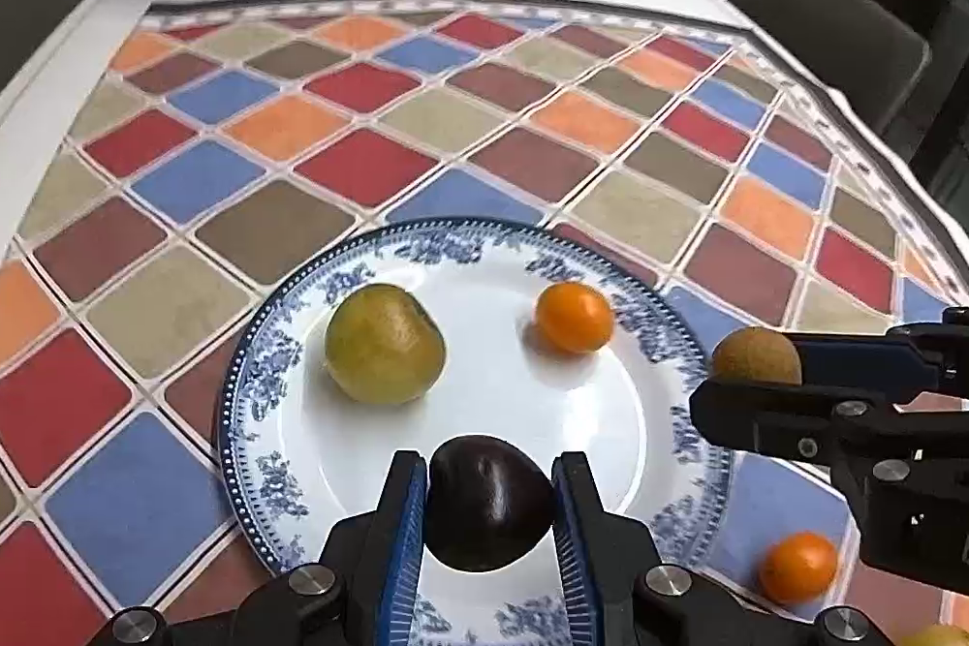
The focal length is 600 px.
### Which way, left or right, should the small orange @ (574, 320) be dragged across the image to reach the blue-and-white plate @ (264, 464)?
left

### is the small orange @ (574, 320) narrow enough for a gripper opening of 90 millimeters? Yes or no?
yes

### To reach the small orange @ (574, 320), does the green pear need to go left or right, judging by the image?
right

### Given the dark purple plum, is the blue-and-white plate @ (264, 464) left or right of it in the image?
left

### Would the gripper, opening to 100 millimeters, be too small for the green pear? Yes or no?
no

